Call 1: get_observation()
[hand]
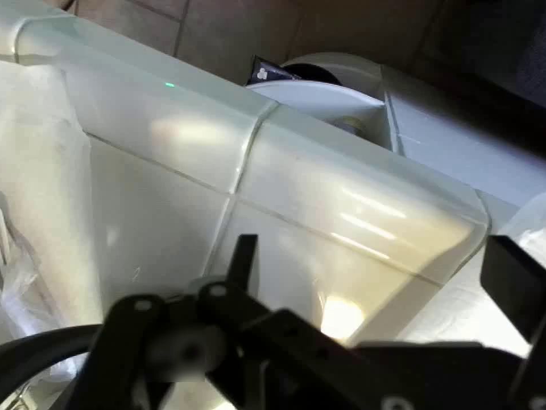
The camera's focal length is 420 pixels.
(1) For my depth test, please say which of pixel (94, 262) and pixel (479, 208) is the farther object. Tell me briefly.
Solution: Checking pixel (94, 262) against pixel (479, 208), the farther from the camera turns out to be pixel (94, 262).
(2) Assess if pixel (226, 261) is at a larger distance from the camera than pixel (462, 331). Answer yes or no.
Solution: yes
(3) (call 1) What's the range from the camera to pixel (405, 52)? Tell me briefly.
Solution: Pixel (405, 52) appears at a camera distance of 1081 mm.
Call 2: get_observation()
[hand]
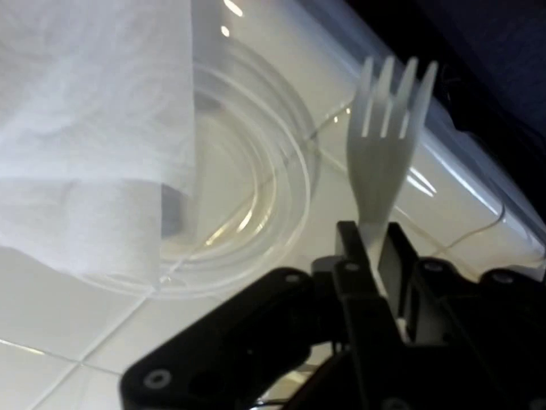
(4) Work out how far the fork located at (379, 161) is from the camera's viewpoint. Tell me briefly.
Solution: The fork located at (379, 161) is at a depth of 163 mm.
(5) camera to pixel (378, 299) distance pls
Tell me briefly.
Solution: The camera is separated from pixel (378, 299) by 103 mm.
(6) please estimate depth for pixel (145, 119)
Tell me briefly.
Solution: Seen from the camera, pixel (145, 119) lies at a depth of 217 mm.
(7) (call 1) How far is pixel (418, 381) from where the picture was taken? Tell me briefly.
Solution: The camera sees pixel (418, 381) at a depth of 84 mm.
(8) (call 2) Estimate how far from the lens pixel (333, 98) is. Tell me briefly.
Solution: The estimated depth of pixel (333, 98) from the camera is 239 mm.
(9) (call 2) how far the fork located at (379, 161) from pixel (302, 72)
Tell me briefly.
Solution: The vector from the fork located at (379, 161) to pixel (302, 72) has a length of 89 mm.
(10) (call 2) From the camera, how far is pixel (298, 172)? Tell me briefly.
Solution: The depth of pixel (298, 172) is 270 mm.
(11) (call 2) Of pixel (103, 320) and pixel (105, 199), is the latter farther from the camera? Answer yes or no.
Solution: no
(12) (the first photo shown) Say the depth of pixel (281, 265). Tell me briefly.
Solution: The depth of pixel (281, 265) is 294 mm.
